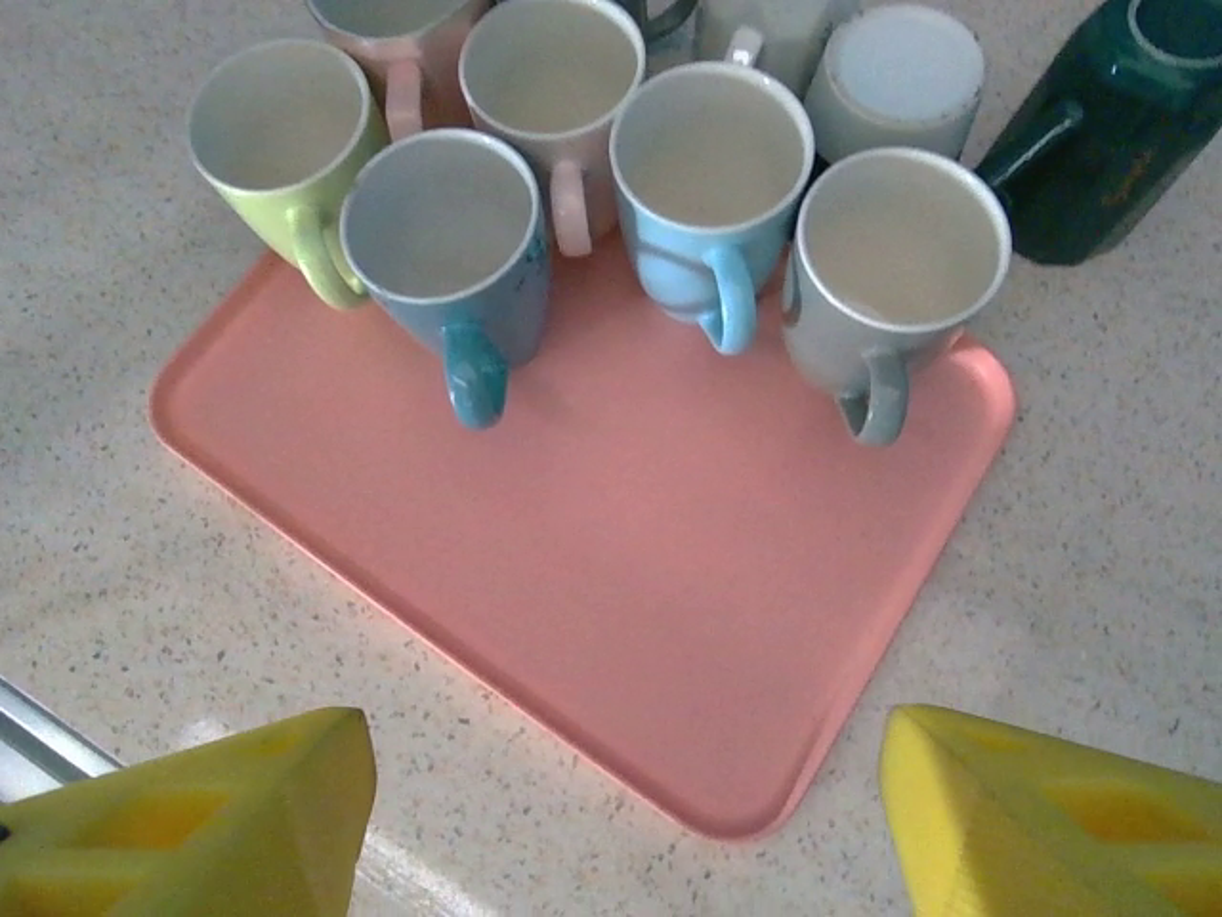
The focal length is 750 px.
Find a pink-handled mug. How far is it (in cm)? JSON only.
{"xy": [405, 46], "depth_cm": 31.9}
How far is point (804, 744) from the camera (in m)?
0.328
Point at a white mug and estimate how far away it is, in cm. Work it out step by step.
Pixel: (902, 67)
Endpoints: (809, 84), (981, 79)
Span in pixels = sqrt((981 - 809)**2 + (84 - 79)**2) = 172 px
Actual span ~ 6.9 cm
Depth = focal length * actual span / span in pixels = 750 * 6.9 / 172 = 30.1 cm
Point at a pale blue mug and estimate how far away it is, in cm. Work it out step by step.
Pixel: (711, 142)
Endpoints: (660, 304), (746, 46)
Span in pixels = sqrt((746 - 660)**2 + (304 - 46)**2) = 272 px
Actual span ~ 12.8 cm
Depth = focal length * actual span / span in pixels = 750 * 12.8 / 272 = 35.3 cm
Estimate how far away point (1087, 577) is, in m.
0.345
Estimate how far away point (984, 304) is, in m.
0.274
